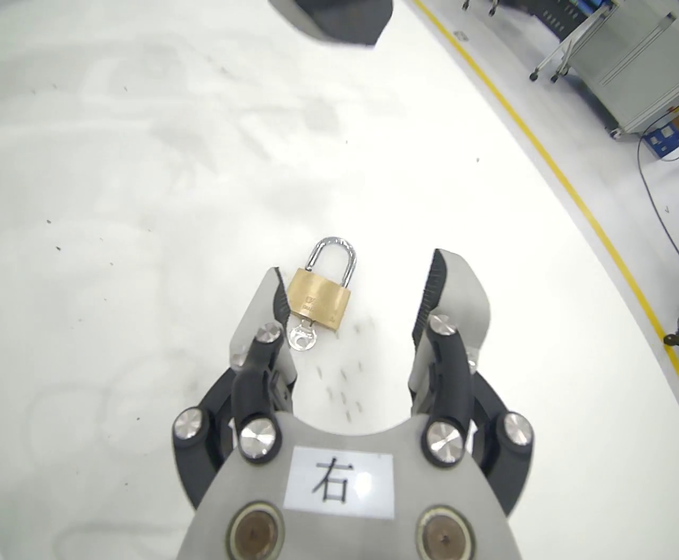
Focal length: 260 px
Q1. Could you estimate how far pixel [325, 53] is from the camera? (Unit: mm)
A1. 321 mm

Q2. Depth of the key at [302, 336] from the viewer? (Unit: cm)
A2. 19.1 cm

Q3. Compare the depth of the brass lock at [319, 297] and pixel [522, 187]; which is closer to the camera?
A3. the brass lock at [319, 297]

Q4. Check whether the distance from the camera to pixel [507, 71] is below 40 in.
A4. no

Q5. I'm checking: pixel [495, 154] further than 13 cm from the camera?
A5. yes

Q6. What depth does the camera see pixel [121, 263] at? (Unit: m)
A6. 0.186 m

